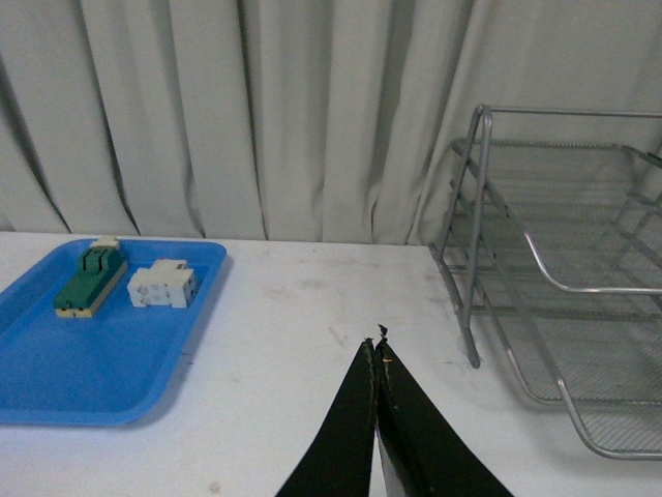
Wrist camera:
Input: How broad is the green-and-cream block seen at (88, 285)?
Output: 0.055m.
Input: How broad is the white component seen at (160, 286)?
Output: 0.085m.
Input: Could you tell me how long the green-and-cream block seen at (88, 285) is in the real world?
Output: 0.126m.
